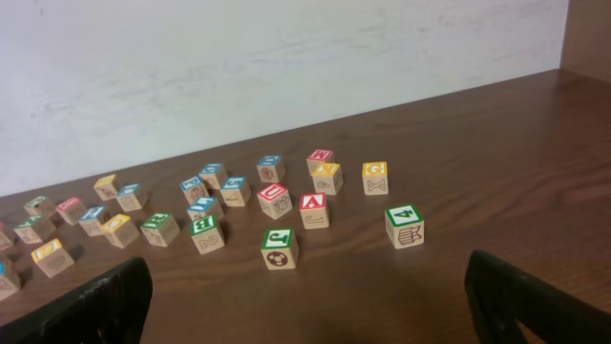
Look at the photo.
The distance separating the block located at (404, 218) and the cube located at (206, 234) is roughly 0.217 m.
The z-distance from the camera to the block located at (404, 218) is 0.305 m.
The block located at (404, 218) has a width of 0.035 m.
